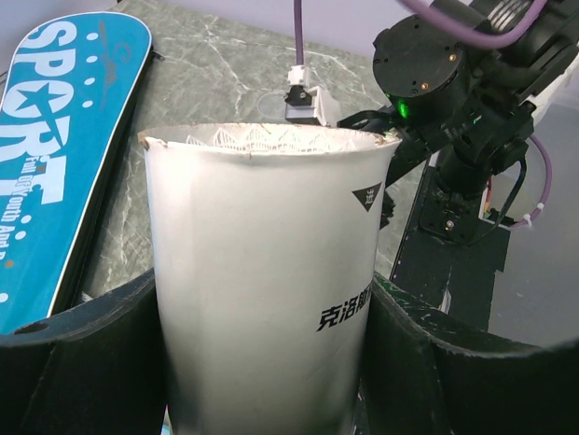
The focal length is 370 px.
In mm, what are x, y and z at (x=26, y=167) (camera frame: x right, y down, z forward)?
(-354, -67, 483)

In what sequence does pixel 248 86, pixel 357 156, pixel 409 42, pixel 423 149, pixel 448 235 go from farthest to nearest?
pixel 248 86, pixel 448 235, pixel 423 149, pixel 409 42, pixel 357 156

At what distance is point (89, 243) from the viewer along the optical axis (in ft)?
1.418

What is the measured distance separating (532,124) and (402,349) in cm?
40.2

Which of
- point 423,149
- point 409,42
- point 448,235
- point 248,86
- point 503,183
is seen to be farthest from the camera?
point 248,86

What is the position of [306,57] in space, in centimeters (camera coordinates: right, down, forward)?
(3.1, -30.0, 68.6)

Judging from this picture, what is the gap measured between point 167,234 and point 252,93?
585 mm

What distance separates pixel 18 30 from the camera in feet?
2.124

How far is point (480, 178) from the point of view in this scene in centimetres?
45.9

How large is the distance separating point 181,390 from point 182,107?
0.572 metres

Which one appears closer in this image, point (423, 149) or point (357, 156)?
point (357, 156)

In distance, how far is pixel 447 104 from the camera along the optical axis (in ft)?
0.812

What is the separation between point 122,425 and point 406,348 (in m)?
0.068

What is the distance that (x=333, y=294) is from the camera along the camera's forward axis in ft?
0.273

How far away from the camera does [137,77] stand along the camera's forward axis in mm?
596

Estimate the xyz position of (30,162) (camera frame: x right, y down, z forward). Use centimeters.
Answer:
(-35.2, -7.4, 48.8)

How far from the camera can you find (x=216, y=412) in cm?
9.0

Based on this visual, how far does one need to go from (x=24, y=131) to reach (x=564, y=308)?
752 mm

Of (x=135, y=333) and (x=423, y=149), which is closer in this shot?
(x=135, y=333)

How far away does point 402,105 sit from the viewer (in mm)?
248

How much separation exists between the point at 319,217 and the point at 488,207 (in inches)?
20.18

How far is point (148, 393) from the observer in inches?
3.92
